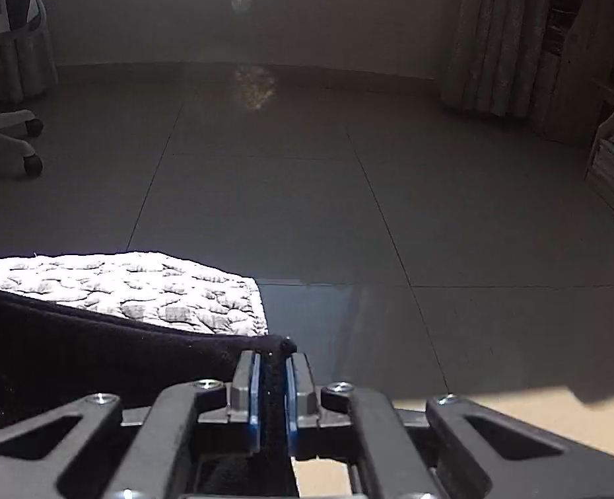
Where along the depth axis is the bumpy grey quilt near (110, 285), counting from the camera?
32.2 centimeters.
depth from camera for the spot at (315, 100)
192.2 centimeters.
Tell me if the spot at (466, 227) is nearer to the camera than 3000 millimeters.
Yes.
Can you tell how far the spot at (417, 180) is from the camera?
143.3 centimeters.
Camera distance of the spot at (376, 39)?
197.0 centimeters.
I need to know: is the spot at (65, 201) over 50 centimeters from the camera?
Yes.
